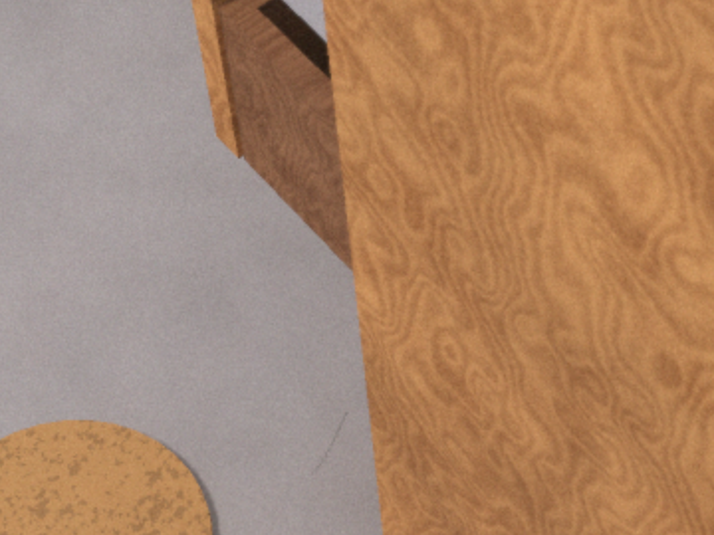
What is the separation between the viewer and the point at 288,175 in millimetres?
696

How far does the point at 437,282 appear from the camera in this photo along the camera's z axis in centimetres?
56.1

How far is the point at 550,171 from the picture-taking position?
469mm

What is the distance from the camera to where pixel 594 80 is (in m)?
0.430

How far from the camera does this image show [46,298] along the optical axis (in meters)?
0.850

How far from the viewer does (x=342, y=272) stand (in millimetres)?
848

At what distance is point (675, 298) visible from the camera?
453 millimetres

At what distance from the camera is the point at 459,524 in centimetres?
65.7

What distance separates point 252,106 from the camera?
68.7 centimetres
